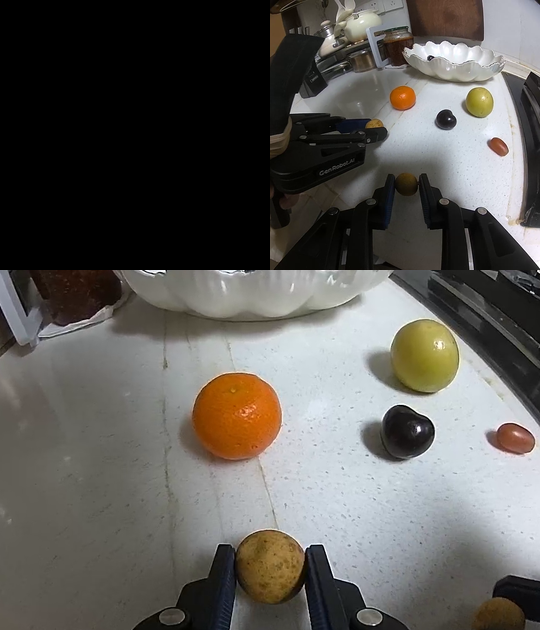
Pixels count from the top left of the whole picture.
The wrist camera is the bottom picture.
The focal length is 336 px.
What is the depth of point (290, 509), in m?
0.155
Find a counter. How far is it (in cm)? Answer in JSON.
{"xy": [57, 492], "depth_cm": 16.4}
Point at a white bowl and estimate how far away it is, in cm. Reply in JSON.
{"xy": [258, 290], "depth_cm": 19.9}
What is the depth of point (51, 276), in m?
0.230
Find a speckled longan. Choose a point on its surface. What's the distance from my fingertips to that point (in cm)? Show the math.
Where the fingertips would meet: at (269, 556), depth ≈ 13.1 cm
Speckled longan: at (271, 574), depth ≈ 10.5 cm
Ahead = object depth - fingertip depth = 10.5 - 13.1 = -2.6 cm
Right of the fingertips ≈ 0.1 cm
Down from the fingertips ≈ 0.0 cm
Straight-line distance = √(ahead² + right² + down²) = √((-2.6)² + 0.1² + 0.0²) = 2.6 cm
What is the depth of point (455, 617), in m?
0.120
